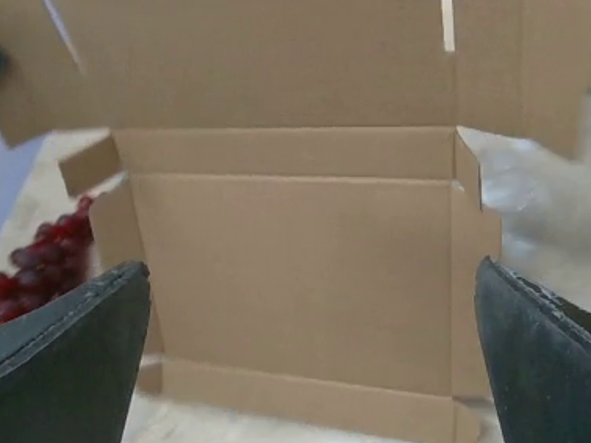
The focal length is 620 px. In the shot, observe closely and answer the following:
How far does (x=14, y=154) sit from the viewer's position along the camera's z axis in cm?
73.9

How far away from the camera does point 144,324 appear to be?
0.149m

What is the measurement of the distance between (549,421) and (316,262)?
256mm

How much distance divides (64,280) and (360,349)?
1.061ft

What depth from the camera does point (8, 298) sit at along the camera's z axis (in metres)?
0.543

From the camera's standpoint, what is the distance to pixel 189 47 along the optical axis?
0.300 metres

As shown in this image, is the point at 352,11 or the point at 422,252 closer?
the point at 352,11

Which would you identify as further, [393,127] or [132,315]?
[393,127]

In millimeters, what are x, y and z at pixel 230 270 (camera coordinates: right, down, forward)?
(-39, 29, 376)

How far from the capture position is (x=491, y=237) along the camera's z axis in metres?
0.305

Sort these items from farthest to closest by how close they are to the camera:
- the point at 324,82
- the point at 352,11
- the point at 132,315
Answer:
the point at 324,82
the point at 352,11
the point at 132,315

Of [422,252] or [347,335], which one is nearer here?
[422,252]

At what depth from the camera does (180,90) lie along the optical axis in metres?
0.320

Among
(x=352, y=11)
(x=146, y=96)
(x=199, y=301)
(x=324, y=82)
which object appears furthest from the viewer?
(x=199, y=301)

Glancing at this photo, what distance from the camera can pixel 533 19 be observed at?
0.751ft

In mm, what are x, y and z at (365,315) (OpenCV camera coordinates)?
(41, 55, 361)

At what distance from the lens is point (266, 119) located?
0.318 meters

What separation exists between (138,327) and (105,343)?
0.071 ft

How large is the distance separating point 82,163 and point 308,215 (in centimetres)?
12.8

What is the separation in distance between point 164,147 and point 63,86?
0.207 ft

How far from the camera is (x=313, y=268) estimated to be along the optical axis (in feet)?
1.175

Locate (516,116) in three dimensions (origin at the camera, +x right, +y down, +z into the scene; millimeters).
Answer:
(97, -46, 265)

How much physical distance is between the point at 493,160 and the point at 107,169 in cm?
25.1
